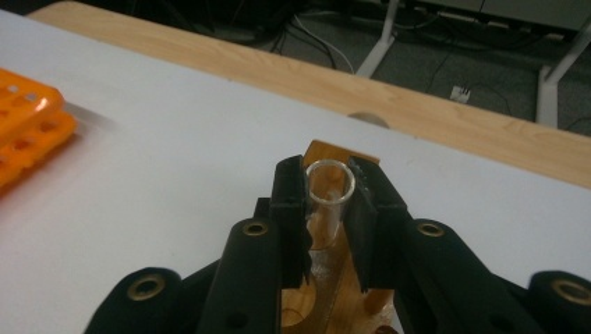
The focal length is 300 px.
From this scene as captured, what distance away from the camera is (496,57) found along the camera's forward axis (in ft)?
4.952

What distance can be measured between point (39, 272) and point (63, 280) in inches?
0.74

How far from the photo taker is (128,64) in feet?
1.142

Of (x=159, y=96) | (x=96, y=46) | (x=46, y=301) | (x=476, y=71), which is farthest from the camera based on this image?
(x=476, y=71)

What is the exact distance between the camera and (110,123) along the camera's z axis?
0.939ft

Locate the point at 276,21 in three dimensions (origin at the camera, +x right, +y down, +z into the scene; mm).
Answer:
(-95, -756, 1575)

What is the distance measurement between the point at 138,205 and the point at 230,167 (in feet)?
0.245

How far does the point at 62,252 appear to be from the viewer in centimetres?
20.4

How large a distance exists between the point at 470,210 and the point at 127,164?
276mm

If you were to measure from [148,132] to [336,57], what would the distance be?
1.380 meters

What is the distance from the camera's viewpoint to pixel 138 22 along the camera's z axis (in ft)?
1.494

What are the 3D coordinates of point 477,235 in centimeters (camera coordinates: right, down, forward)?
(12.9, 4.9, 21.4)

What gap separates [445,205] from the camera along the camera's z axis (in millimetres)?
230

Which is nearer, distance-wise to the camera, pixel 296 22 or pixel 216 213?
pixel 216 213

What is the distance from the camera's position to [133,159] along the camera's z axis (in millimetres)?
257

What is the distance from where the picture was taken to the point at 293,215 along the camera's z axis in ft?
0.245

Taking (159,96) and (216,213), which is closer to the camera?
(216,213)

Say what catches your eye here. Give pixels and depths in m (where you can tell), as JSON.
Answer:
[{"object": "wooden rack", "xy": [328, 295], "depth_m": 0.090}, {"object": "clear glass tube", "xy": [331, 189]}]
